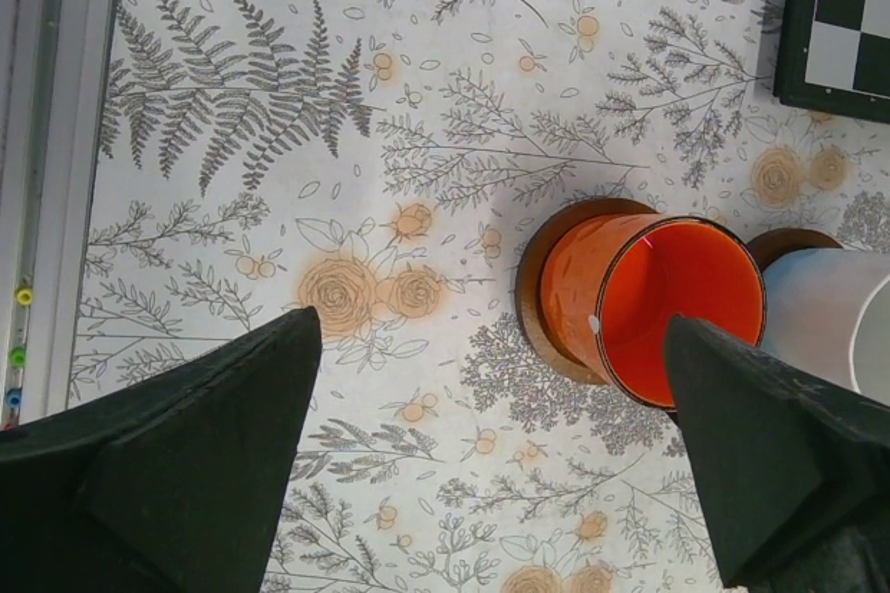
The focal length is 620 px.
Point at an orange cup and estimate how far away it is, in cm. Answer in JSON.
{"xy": [640, 269], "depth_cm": 35.8}
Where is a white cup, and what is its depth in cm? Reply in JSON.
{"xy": [877, 335], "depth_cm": 37.5}
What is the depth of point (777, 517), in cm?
9.3
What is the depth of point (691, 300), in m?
0.337
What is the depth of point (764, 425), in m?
0.098
